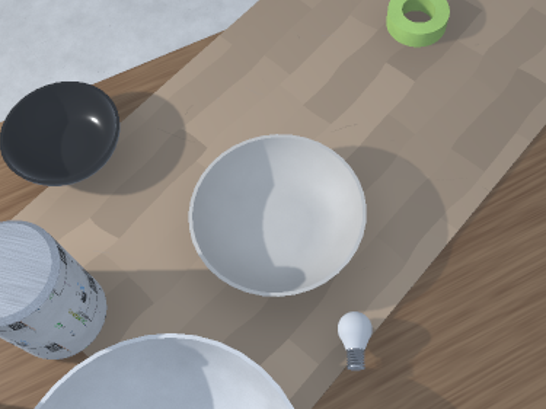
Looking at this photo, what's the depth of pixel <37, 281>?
roughly 0.424 m

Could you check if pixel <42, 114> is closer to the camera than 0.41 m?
no

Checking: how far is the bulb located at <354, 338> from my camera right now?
roughly 0.480 m

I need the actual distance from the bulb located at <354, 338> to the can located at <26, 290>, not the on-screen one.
roughly 0.231 m

